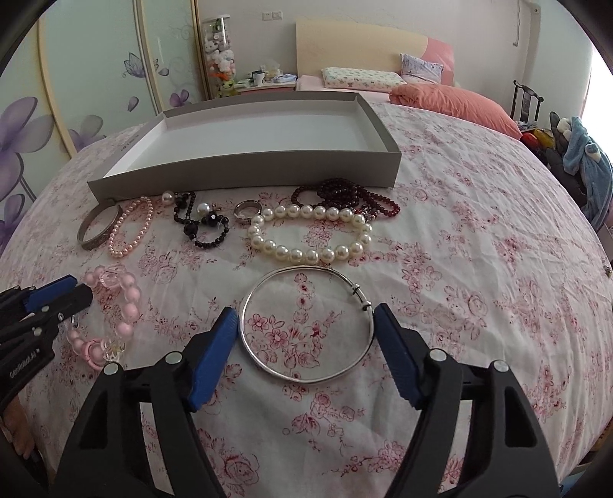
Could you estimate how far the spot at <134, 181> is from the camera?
17.7 cm

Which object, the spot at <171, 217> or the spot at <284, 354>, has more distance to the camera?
The spot at <171, 217>

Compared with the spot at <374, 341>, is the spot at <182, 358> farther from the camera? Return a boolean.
False

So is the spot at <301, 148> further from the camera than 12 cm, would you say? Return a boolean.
True

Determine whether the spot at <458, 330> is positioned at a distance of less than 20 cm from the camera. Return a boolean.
True

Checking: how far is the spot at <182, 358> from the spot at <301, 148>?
22.1 cm

